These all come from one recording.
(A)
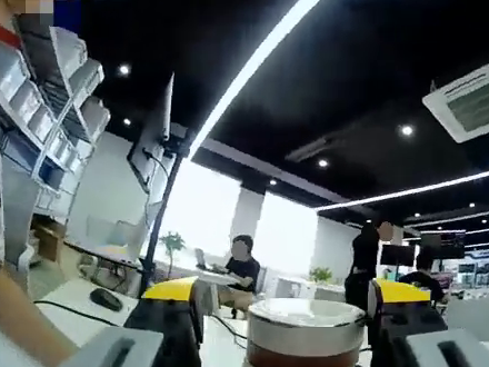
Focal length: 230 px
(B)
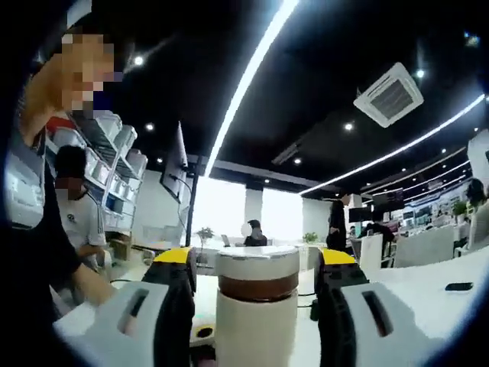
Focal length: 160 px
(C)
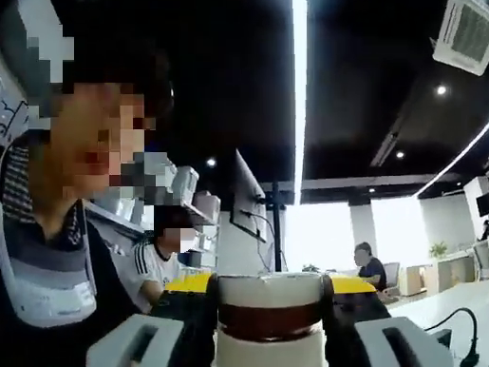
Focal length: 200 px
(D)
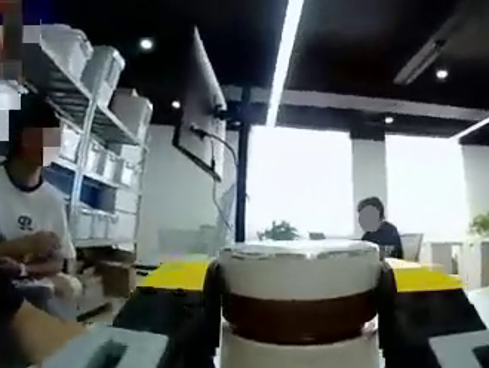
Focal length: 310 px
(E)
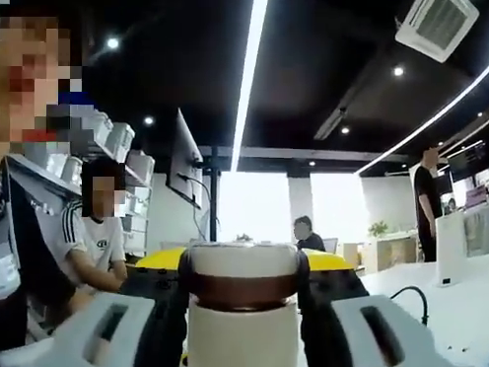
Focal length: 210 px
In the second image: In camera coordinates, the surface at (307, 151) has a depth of 3.50 meters.
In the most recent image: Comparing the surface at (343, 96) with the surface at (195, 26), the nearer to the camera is the surface at (195, 26).
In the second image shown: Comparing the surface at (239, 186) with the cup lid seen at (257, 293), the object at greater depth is the surface at (239, 186).
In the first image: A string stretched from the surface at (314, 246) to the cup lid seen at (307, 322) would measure 5.61 meters.
